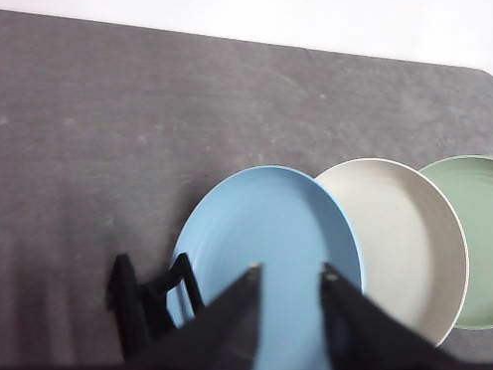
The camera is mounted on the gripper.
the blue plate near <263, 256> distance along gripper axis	9.6 inches
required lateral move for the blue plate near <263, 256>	left
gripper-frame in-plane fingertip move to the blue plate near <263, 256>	left 1.0 inches / down 5.1 inches
